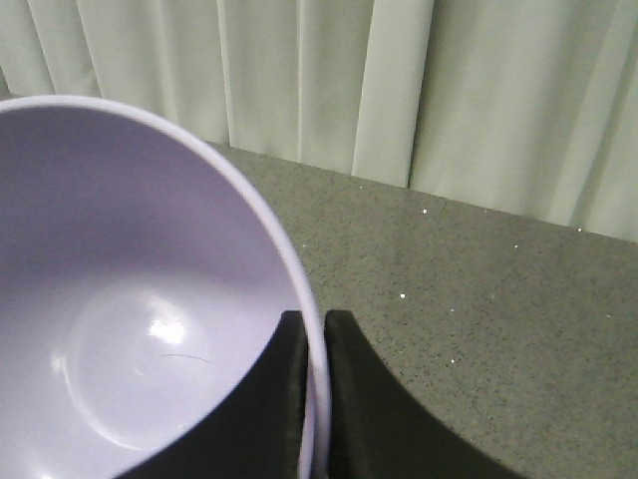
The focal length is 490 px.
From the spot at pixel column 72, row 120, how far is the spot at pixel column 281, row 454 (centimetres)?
9 centimetres
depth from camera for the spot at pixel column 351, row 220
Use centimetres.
71 centimetres
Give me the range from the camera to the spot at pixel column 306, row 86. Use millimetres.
744 millimetres
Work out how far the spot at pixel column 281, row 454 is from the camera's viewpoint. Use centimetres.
6 centimetres
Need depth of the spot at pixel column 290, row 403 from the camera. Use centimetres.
8 centimetres
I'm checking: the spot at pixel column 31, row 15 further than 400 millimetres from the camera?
Yes
